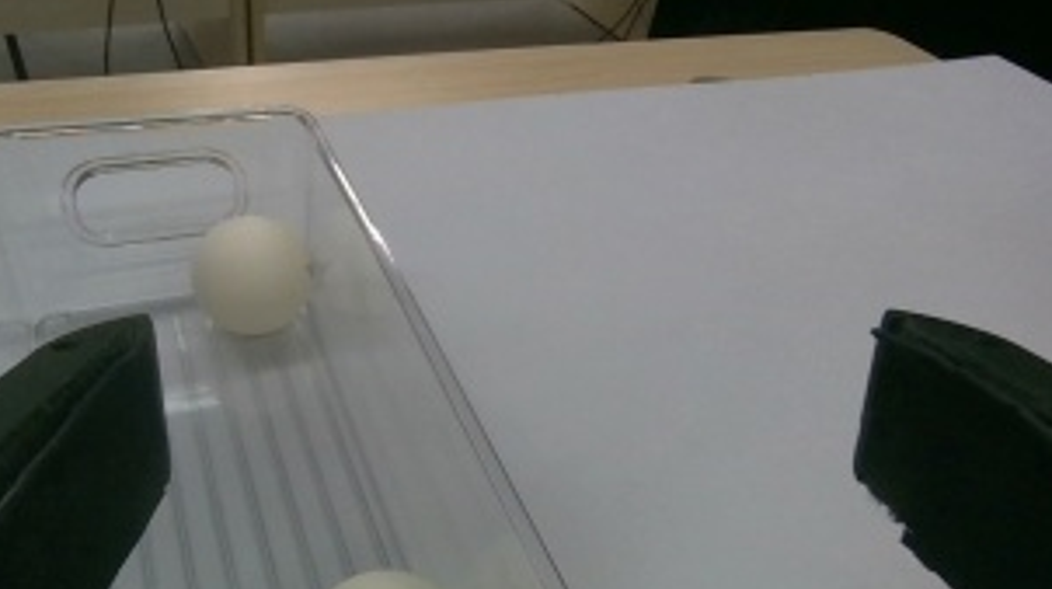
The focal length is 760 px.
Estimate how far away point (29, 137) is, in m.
0.216
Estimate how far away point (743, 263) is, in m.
0.335
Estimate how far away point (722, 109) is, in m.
0.445
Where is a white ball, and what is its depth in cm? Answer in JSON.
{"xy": [252, 263], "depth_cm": 24.2}
